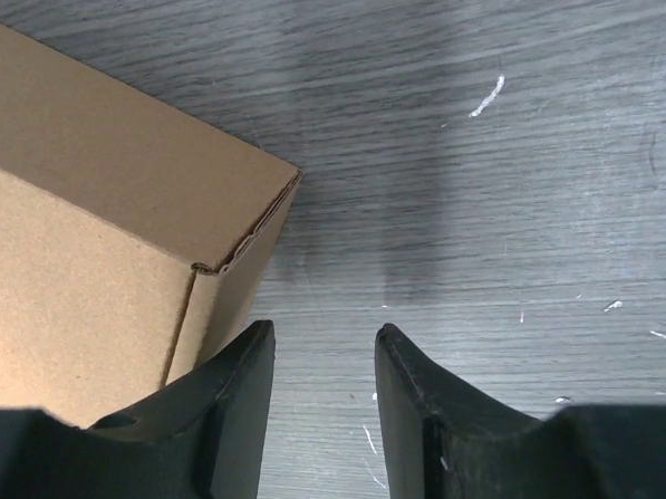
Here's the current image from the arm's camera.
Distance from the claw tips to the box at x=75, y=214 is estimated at 0.08m.
